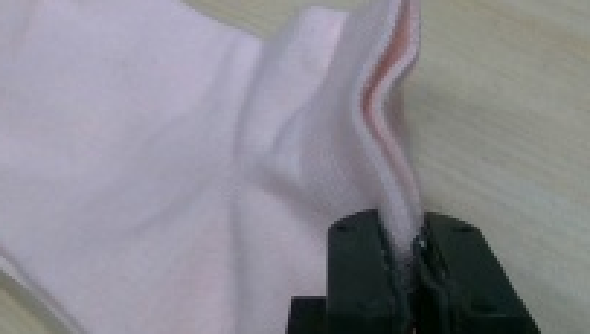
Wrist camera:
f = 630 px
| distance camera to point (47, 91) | 18.1 centimeters |
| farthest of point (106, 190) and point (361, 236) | point (106, 190) |
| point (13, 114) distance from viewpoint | 18.0 centimeters |
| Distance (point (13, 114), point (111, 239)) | 5.4 centimeters |
